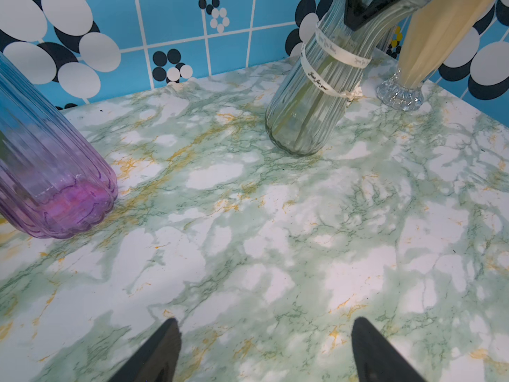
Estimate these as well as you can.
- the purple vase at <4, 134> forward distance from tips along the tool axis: 13.0 centimeters.
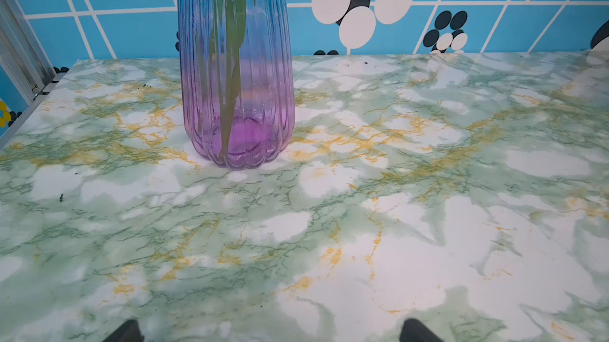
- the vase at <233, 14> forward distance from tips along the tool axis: 15.6 centimeters.
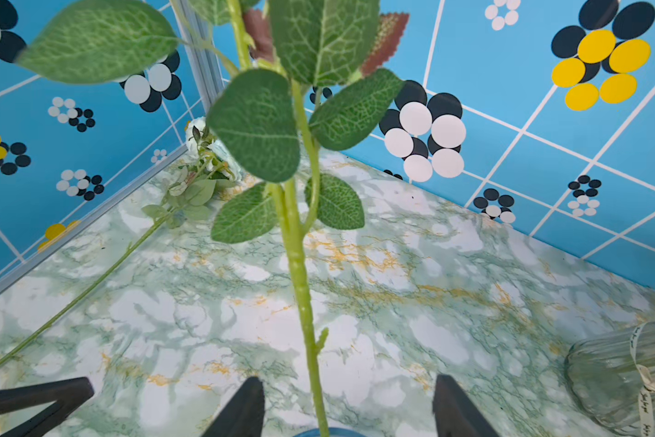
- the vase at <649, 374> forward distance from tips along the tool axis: 14.6 centimeters.
